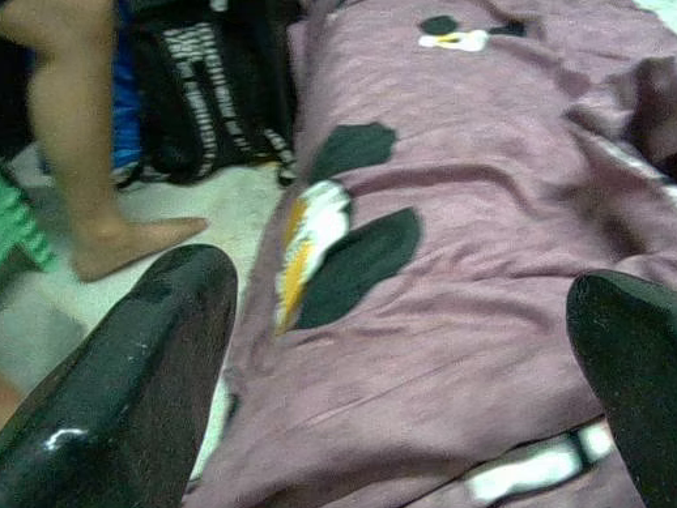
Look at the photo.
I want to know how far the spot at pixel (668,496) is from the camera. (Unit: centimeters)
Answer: 7 centimeters
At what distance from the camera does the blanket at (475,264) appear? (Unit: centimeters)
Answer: 29 centimeters
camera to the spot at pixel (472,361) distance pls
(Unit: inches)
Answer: 8 inches
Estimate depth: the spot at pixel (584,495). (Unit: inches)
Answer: 7 inches
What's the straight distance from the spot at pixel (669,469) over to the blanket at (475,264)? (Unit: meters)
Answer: 0.23 meters
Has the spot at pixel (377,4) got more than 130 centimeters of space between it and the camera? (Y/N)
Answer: N
